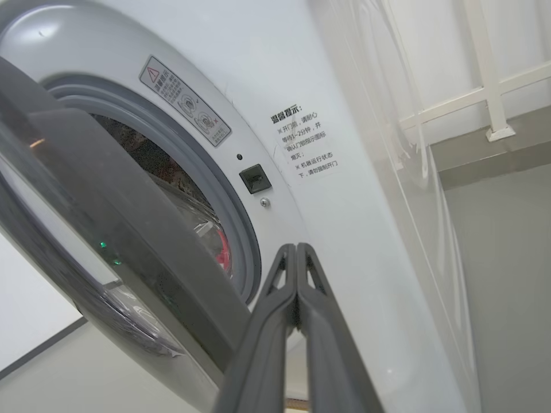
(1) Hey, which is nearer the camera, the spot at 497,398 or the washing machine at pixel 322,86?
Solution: washing machine at pixel 322,86
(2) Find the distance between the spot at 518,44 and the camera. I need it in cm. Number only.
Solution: 73.5
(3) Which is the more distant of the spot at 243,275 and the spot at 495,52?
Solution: spot at 495,52
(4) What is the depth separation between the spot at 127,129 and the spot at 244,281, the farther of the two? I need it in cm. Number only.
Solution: 4.3
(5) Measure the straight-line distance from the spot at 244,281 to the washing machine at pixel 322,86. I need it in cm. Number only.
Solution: 22.2
